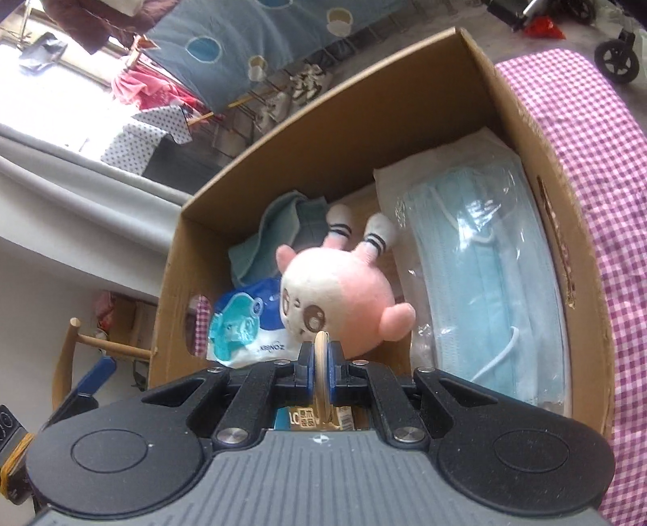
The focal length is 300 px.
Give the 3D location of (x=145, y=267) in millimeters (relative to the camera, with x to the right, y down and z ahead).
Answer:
(-701, -36, 1062)

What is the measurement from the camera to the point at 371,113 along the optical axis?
0.661 ft

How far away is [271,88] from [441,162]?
5.728ft

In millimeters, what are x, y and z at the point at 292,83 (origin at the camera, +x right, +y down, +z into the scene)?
(-165, -1081, 1453)

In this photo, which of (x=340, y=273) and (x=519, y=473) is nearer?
(x=519, y=473)

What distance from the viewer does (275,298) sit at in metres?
0.28

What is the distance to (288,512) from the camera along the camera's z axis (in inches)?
1.53

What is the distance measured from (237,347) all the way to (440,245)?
0.21 m

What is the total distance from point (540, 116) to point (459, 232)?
0.15 metres

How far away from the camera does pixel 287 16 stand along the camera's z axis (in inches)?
40.77

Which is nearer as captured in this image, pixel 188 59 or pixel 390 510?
pixel 390 510

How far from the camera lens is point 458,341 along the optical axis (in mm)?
174

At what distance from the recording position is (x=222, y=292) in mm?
366

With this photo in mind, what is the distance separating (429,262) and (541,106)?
0.19m

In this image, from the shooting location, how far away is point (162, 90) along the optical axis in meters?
1.45

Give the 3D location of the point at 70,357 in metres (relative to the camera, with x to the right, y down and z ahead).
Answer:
(-0.687, 0.223, 0.592)

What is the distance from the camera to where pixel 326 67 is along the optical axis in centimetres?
131.5

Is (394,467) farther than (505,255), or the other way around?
(505,255)

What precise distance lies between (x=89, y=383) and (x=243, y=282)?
202mm

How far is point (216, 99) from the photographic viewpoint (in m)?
1.57

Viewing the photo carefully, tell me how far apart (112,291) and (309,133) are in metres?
1.32

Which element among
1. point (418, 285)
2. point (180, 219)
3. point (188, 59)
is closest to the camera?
point (418, 285)

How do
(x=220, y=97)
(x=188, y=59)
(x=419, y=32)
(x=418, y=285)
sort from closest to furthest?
(x=418, y=285) < (x=419, y=32) < (x=188, y=59) < (x=220, y=97)
